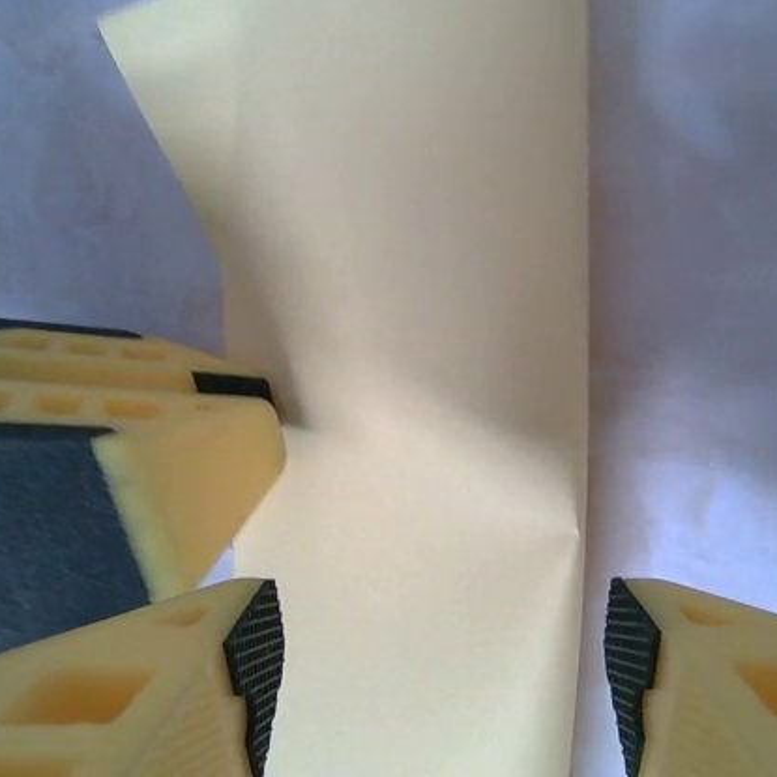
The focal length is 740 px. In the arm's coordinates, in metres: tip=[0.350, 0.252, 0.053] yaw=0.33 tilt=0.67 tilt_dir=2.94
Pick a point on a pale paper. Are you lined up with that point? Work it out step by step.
Pale paper: pixel (358, 94)
Spot straight below the gripper: (577, 513)
Error right in the image ~ -0.044 m
Error up in the image ~ 0.074 m
Image right, in the arm's axes = (cos(yaw), sin(yaw)) = (cos(0.33), sin(0.33)) = (0.946, 0.324)
Image up, in the arm's axes = (-sin(yaw), cos(yaw)) = (-0.324, 0.946)
Move = error right * image right + error up * image up = -0.044 * (0.946, 0.324) + 0.074 * (-0.324, 0.946) = (-0.066, 0.056) m
New position = tip + move = (0.350, 0.252) + (-0.066, 0.056) = (0.284, 0.308) m
Length of the move = sqrt((-0.066)**2 + 0.056**2) = 0.087 m
Lined up (within 0.02 m)? 0.087 >= 0.02, so no
